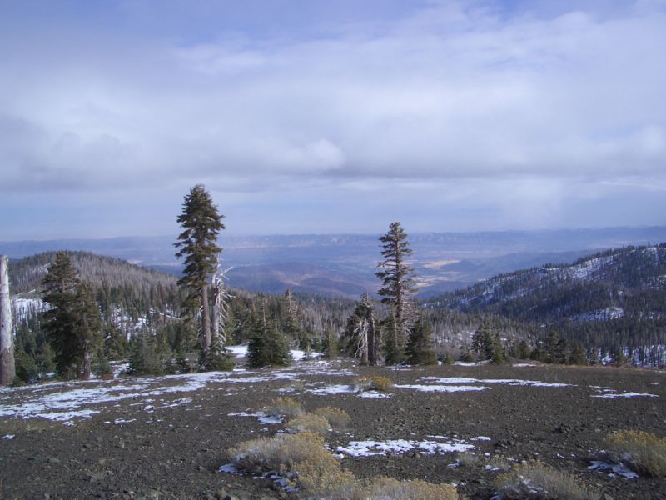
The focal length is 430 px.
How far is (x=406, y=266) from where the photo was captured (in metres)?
33.8

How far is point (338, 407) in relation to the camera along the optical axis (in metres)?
11.8

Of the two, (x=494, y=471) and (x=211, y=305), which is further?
(x=211, y=305)

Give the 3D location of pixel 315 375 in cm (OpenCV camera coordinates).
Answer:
(-83, 581, 1977)

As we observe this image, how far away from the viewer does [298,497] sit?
5762mm

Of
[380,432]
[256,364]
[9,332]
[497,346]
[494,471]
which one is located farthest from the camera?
[497,346]

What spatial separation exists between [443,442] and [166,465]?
5155 mm

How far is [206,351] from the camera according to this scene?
2711 cm

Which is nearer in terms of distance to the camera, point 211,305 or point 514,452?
point 514,452

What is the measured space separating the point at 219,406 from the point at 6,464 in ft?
18.2

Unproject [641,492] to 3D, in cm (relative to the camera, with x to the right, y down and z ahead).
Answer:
(420, 331, 581)

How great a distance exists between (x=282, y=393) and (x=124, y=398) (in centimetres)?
528

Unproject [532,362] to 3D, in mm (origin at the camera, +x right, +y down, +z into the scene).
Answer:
(13667, 7732, 29234)

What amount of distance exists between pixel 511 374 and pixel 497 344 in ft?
111

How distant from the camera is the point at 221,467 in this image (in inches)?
283

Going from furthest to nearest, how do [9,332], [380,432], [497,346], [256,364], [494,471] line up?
[497,346]
[256,364]
[9,332]
[380,432]
[494,471]

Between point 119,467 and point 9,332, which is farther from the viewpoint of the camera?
point 9,332

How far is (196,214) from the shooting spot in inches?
1101

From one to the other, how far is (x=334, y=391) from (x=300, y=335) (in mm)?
64187

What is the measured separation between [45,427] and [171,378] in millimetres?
10183

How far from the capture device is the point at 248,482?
646cm

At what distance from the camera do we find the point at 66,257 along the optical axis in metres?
32.1

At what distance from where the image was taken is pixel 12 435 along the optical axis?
957 centimetres
